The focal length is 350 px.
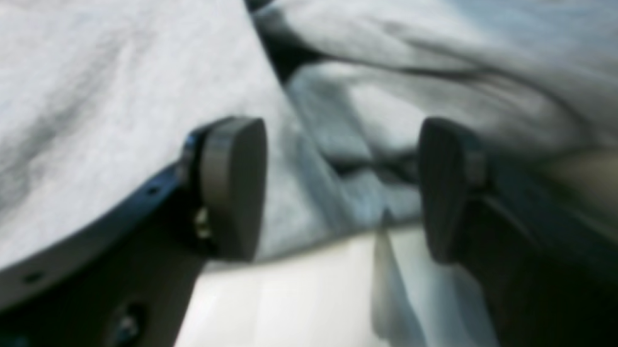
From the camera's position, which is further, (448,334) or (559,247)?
(448,334)

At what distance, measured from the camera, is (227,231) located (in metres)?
0.089

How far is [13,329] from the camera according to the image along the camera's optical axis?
4.9 cm

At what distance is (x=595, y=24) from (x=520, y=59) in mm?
57

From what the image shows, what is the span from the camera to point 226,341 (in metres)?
0.169

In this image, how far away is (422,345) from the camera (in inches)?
5.70

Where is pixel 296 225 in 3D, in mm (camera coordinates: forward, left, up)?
(151, 5, -23)

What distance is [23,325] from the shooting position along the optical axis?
1.96 inches

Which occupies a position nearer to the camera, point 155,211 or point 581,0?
point 155,211

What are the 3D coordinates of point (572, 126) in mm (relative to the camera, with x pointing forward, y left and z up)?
(129, -107, 19)

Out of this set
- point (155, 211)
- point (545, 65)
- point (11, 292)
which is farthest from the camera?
point (545, 65)

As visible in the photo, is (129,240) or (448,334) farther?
(448,334)

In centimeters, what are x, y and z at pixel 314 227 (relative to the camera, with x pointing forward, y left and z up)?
(14.9, -0.3, -2.3)

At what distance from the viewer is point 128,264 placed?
0.067 meters

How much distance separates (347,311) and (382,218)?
47 millimetres

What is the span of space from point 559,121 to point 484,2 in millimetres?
75

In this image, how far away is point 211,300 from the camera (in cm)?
17.6

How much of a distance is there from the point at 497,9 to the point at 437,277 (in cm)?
13.3

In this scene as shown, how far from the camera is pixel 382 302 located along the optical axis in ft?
0.497

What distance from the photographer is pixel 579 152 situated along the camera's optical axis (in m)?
0.130

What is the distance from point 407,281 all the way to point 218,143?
0.103 metres

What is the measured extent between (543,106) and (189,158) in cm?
13.4

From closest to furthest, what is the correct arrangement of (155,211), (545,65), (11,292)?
(11,292)
(155,211)
(545,65)
